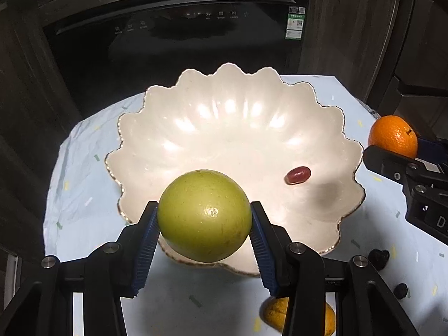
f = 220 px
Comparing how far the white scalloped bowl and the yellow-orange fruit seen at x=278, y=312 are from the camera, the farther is the white scalloped bowl.
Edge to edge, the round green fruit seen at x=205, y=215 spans 4.4 cm.
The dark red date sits 24.4 cm from the camera.
